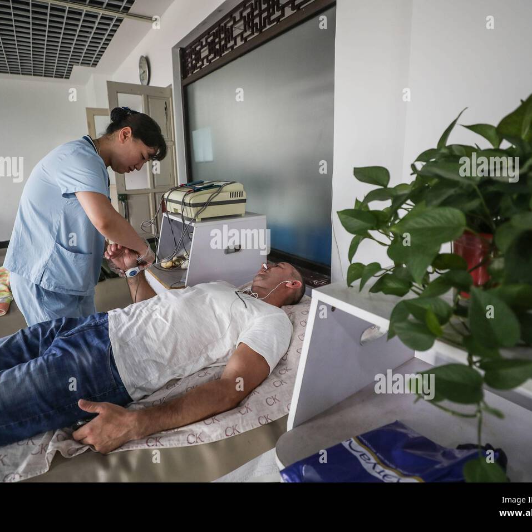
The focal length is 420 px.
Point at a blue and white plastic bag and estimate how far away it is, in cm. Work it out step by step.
Position in the image: (384, 458)
Edges: (282, 471), (501, 454)
Apparent size = sqrt((501 - 282)**2 + (471 - 454)**2) = 220 px
Real size ~ 45.2 cm
Distance from the camera = focal length * real size / apparent size = 420 * 45.2 / 220 = 86.3 cm
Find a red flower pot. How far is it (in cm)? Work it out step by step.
Position in the image: (473, 255)
Edges: (468, 296), (471, 232)
Apparent size = sqrt((471 - 468)**2 + (296 - 232)**2) = 64 px
Real size ~ 11.1 cm
Distance from the camera = focal length * real size / apparent size = 420 * 11.1 / 64 = 72.8 cm
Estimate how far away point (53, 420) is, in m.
1.33
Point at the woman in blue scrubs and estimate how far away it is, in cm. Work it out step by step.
Position in the image: (75, 218)
Edges: (25, 320), (129, 109)
Apparent size = sqrt((129 - 25)**2 + (320 - 109)**2) = 235 px
Real size ~ 108.0 cm
Distance from the camera = focal length * real size / apparent size = 420 * 108.0 / 235 = 193.0 cm
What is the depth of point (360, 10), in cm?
154.2
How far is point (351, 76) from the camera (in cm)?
162.1
